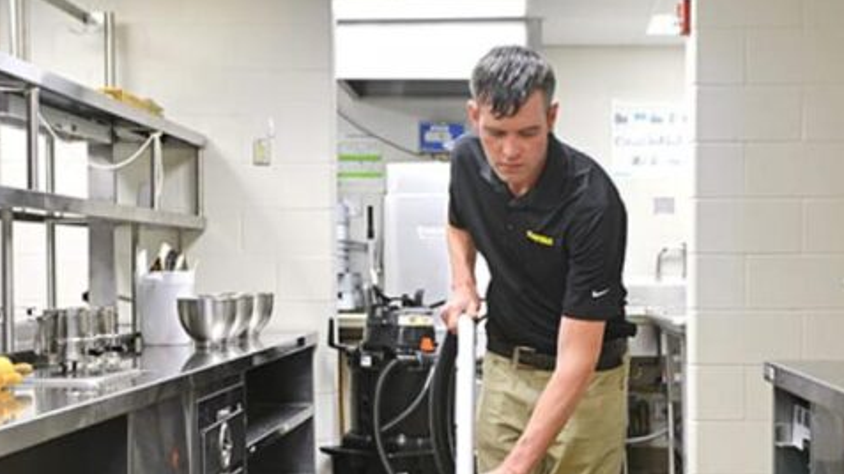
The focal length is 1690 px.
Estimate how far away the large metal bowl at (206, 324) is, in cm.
620.3
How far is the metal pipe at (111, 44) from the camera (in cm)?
757.4
